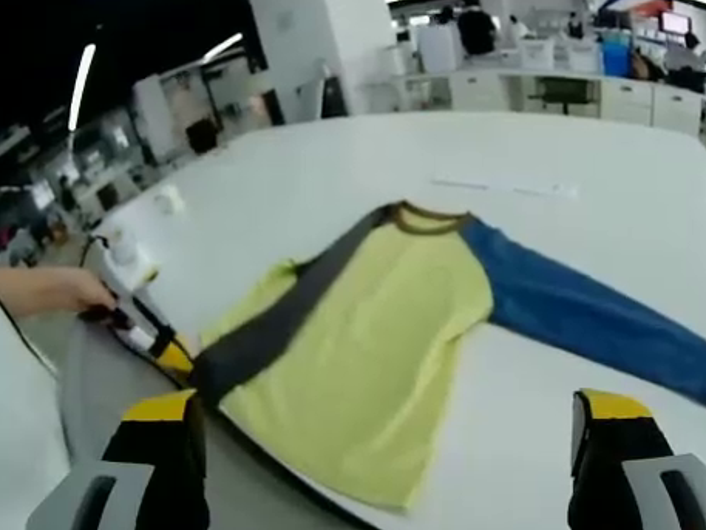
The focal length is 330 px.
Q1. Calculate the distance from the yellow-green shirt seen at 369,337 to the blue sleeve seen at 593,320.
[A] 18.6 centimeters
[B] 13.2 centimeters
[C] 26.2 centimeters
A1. [C] 26.2 centimeters

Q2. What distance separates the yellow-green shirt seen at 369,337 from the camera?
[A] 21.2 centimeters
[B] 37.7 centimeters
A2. [B] 37.7 centimeters

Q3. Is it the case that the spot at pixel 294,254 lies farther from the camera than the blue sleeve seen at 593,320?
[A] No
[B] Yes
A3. [B] Yes

